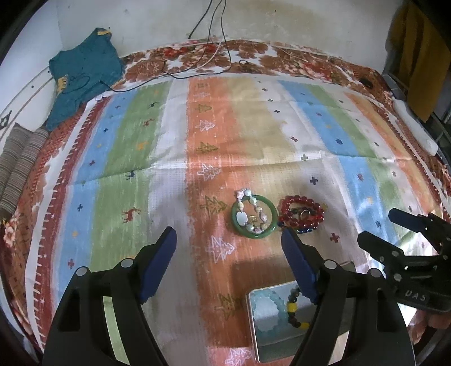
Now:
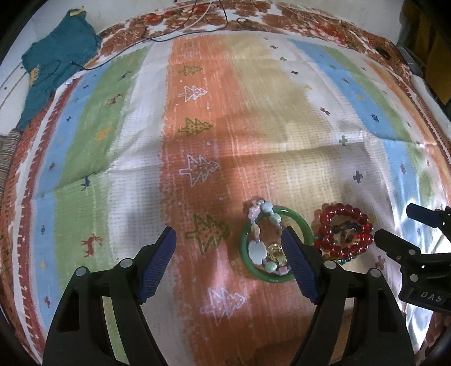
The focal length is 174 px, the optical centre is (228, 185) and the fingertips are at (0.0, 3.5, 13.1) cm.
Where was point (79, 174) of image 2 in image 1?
[123, 170]
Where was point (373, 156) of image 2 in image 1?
[328, 168]
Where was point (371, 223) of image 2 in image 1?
[322, 209]
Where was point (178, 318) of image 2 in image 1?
[190, 256]
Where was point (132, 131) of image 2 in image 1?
[164, 146]
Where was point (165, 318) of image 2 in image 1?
[181, 256]
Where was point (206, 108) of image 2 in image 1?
[214, 136]
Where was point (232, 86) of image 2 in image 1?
[231, 121]
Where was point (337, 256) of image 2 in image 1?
[295, 226]
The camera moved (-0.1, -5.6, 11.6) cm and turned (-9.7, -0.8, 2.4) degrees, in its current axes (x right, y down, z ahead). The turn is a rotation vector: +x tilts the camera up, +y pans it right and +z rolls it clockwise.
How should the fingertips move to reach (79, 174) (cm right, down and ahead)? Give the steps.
Same point in image 1: (123, 170)
Lens distortion: too large to triangulate
Depth by eye ≈ 17.0 cm
Right of the camera ≈ -20.1 cm
Down from the camera ≈ -1.5 cm
Offset = (right, down, depth) - fingertips = (-20.1, -1.5, 17.0) - (0.0, 3.5, 13.1) = (-20.1, -5.0, 3.9) cm
Between the fingers? no
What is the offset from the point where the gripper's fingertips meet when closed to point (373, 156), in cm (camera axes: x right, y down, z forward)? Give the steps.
Same point in image 1: (328, 168)
Lens distortion: too large to triangulate
Depth by eye ≈ 18.4 cm
Right of the camera ≈ 20.9 cm
Down from the camera ≈ -4.2 cm
Offset = (right, down, depth) - fingertips = (20.9, -4.2, 18.4) - (0.0, 3.5, 13.1) = (20.9, -7.7, 5.3) cm
Between the fingers? no
